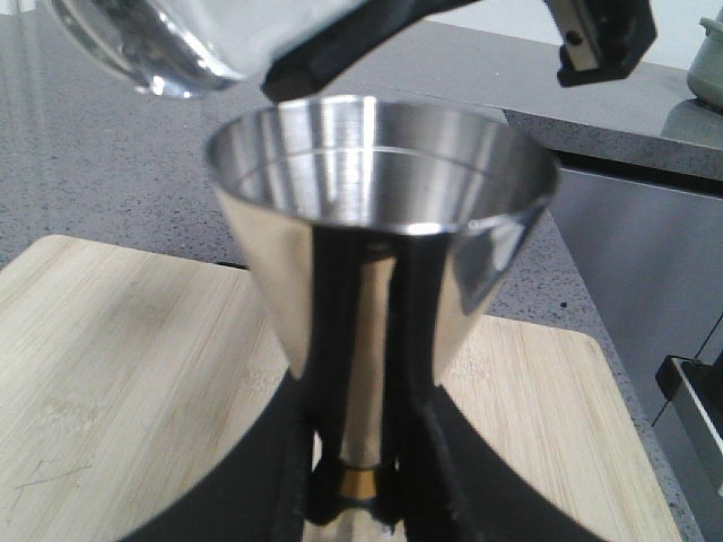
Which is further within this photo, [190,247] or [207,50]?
[190,247]

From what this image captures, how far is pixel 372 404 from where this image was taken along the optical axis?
3.33 inches

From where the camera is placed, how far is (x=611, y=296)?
0.865m

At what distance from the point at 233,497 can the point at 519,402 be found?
0.616 feet

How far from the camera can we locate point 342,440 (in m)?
0.086

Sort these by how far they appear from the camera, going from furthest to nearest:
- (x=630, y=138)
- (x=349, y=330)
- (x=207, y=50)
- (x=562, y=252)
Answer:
(x=630, y=138)
(x=562, y=252)
(x=207, y=50)
(x=349, y=330)

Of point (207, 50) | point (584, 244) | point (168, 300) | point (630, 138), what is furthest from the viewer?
point (584, 244)

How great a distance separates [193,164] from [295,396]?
0.352 metres

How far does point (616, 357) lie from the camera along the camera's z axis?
11.99 inches

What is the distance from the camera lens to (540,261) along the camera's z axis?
38.0 centimetres

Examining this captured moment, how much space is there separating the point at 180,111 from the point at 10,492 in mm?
392

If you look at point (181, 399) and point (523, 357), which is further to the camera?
point (523, 357)

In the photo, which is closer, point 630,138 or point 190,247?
point 190,247

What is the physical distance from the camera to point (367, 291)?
0.230ft

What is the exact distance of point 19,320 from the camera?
0.224 meters

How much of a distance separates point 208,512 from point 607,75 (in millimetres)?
139

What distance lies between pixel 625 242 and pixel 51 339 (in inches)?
30.71

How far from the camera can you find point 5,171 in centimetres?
35.4

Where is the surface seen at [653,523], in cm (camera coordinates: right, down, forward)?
(10.2, 9.6, 19.6)

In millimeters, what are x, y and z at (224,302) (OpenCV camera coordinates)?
(-63, 25, 256)

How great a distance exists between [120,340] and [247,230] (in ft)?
0.573

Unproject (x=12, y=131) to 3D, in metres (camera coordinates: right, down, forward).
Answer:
(-0.250, -0.084, 0.403)

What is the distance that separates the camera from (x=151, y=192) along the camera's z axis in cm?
36.6
